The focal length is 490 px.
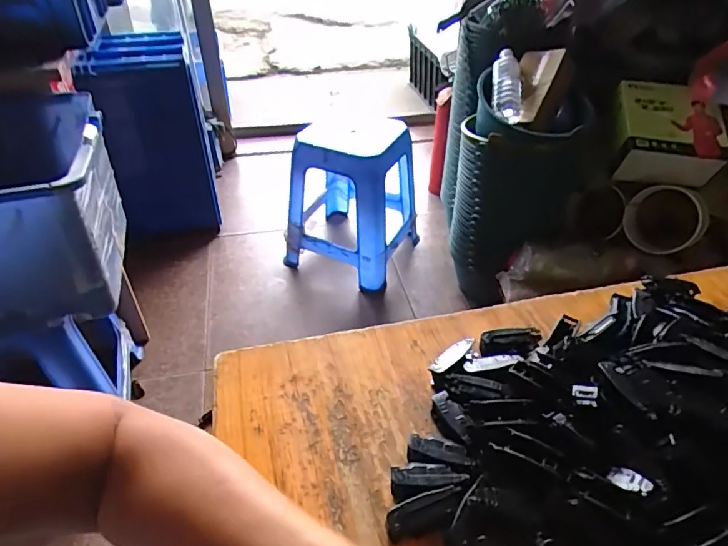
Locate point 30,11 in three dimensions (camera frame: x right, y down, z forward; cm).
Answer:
(-49.1, -38.5, 72.4)

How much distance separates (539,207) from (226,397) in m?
1.128

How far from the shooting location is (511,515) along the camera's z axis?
0.278 metres

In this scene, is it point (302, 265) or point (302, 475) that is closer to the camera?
point (302, 475)

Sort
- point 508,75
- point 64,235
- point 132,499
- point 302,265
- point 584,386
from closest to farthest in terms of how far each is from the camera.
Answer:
point 132,499 → point 584,386 → point 64,235 → point 508,75 → point 302,265

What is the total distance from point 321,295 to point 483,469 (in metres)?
1.321

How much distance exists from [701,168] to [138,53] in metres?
1.382

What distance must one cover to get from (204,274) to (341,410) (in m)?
1.174

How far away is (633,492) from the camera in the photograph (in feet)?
0.928

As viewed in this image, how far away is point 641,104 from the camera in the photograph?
1259 millimetres

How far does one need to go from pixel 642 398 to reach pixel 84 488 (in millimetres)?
331

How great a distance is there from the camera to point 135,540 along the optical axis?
0.269m

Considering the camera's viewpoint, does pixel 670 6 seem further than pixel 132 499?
Yes

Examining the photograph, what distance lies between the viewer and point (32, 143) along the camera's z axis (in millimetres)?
850

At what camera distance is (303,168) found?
1.390 metres

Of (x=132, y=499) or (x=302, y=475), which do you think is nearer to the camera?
(x=132, y=499)

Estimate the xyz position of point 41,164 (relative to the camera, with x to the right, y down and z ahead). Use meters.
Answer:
(-0.572, -0.192, 0.871)

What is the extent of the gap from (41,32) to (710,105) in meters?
1.436

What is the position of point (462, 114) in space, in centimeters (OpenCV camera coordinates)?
(30.3, -48.9, 151.2)

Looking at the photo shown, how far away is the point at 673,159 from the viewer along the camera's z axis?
1.214m

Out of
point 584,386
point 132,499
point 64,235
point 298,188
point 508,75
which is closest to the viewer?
point 132,499

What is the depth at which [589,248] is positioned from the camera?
1401 millimetres

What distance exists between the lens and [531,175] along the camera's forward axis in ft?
4.033
